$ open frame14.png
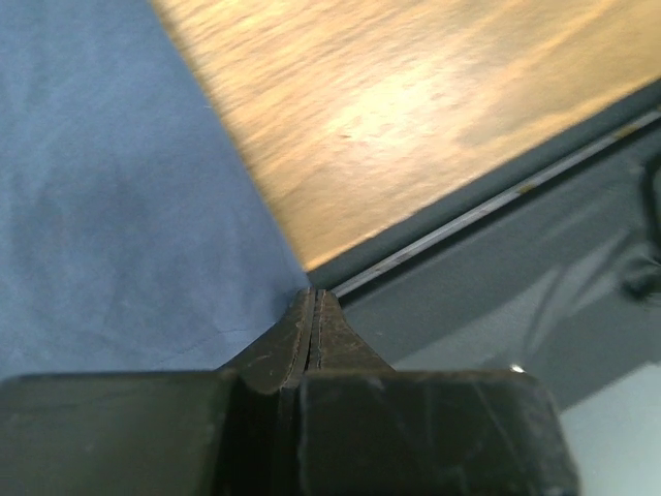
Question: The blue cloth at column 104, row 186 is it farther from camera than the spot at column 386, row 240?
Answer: No

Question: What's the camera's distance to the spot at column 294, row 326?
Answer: ~10.4 cm

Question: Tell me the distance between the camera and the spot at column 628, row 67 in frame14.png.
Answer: ~15.1 cm

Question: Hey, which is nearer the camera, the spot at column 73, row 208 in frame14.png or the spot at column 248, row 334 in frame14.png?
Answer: The spot at column 73, row 208 in frame14.png

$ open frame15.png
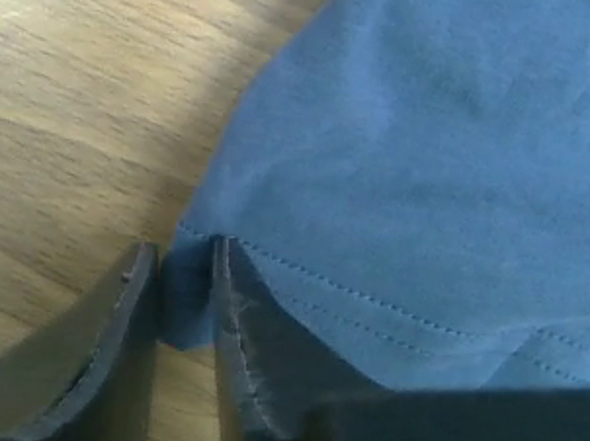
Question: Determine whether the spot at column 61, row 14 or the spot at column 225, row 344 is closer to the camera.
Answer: The spot at column 225, row 344

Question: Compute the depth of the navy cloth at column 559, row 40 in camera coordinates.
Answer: ~16.4 cm

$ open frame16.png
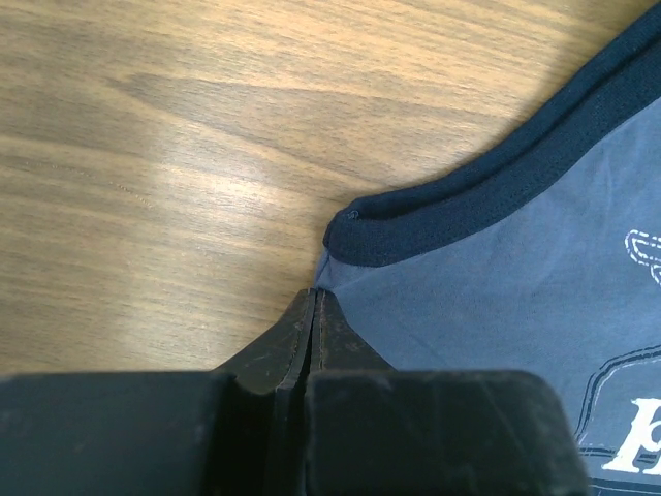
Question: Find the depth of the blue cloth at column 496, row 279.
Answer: ~15.6 cm

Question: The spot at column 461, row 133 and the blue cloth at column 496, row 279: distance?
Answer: ~5.7 cm

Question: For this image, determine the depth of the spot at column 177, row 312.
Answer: ~15.0 cm

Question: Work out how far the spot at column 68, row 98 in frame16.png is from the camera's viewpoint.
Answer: ~13.4 cm

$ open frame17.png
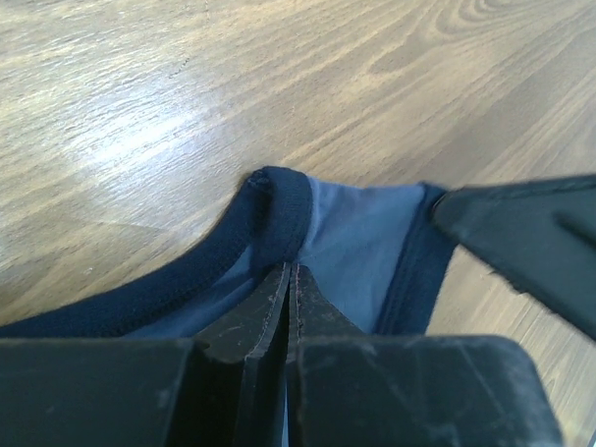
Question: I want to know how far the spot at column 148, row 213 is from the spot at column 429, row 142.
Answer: ~14.7 cm

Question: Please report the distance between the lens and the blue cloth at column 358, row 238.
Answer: ~16.0 cm

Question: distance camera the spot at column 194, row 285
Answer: ~13.4 cm

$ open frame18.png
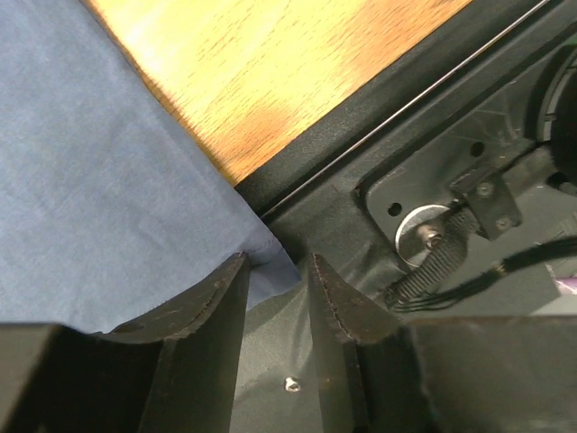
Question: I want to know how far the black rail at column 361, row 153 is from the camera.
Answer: ~14.7 cm

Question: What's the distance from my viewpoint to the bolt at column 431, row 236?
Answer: ~15.6 cm

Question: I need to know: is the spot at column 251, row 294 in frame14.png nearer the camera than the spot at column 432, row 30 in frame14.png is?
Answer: No

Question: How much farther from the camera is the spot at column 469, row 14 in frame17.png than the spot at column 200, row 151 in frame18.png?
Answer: 7.9 cm

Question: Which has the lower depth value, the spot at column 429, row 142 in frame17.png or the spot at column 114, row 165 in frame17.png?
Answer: The spot at column 114, row 165 in frame17.png

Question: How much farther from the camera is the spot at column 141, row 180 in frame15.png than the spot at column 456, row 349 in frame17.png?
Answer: 12.2 cm

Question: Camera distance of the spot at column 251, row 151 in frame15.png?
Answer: ~15.5 cm

